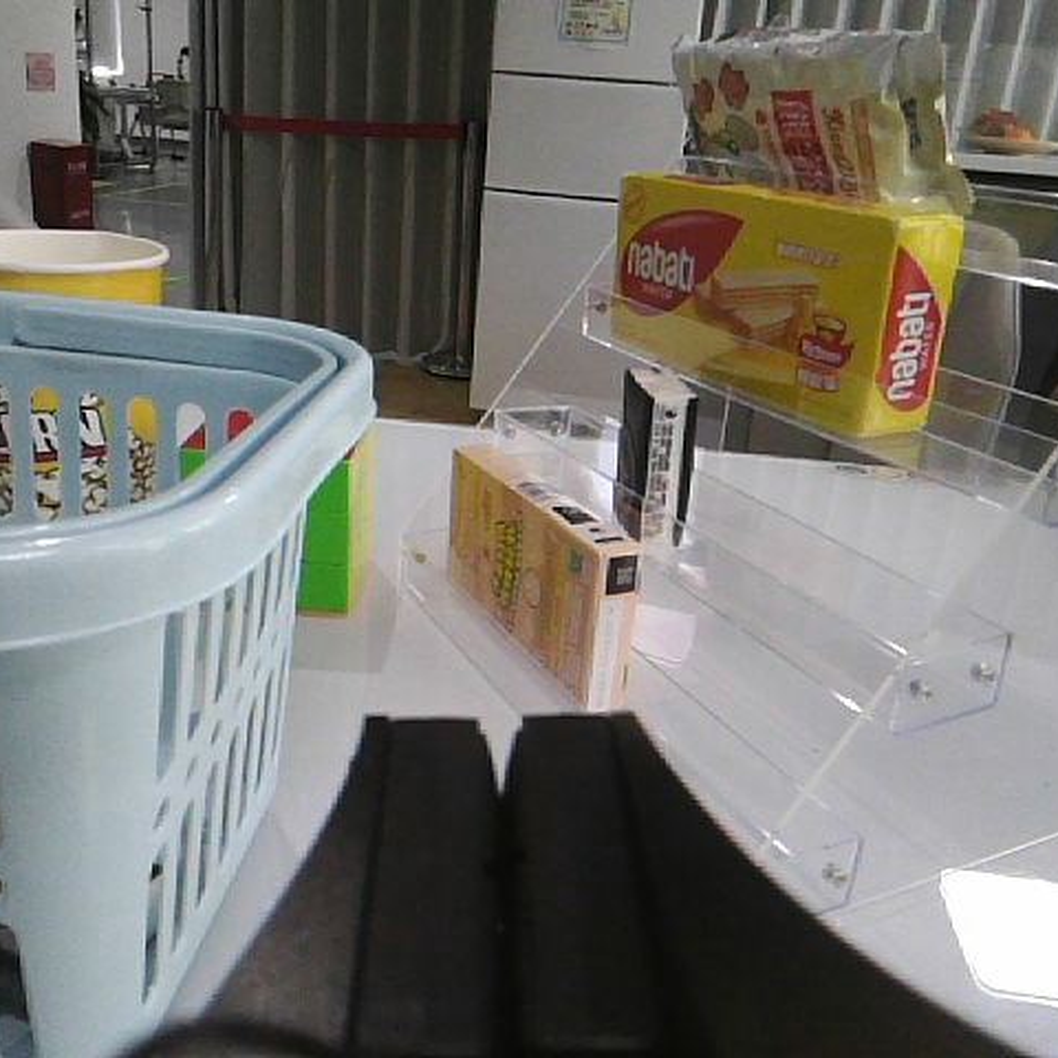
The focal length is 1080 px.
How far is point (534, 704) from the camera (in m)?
0.517
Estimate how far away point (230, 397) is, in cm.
40.2
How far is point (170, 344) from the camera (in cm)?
40.4
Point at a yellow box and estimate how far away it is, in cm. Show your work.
Position in the image: (807, 303)
Edge pixels: (767, 400), (794, 192)
Span in the image = sqrt((794 - 767)**2 + (400 - 192)**2) = 210 px
Real span ~ 9.1 cm
Depth = focal length * real span / span in the image = 1080 * 9.1 / 210 = 46.8 cm
